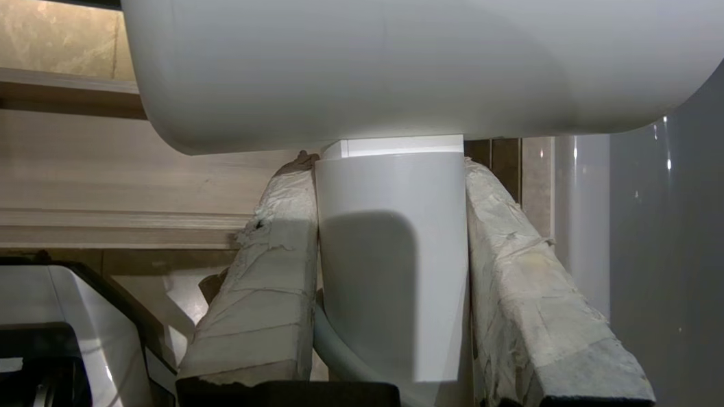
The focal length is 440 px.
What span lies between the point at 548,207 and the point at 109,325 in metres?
0.67

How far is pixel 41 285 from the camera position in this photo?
0.66m

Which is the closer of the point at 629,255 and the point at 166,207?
the point at 629,255

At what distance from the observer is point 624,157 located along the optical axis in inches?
21.07

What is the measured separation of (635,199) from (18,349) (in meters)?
0.90

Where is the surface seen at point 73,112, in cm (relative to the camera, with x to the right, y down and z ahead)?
(-43.5, -13.8, 65.0)

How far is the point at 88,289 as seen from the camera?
0.68 metres

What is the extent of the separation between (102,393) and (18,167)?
36.2 cm

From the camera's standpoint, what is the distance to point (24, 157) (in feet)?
2.07

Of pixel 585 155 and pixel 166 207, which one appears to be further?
pixel 166 207

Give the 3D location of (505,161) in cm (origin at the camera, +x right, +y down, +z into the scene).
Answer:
(17.6, -5.2, 55.0)

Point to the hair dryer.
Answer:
(430, 46)

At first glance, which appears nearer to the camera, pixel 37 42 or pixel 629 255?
pixel 629 255

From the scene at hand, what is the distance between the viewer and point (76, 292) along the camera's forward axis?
671 mm

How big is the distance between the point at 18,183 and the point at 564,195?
2.445ft

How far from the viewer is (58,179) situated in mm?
646

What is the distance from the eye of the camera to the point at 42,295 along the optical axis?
65.9cm

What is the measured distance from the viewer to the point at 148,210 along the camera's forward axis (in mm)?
686
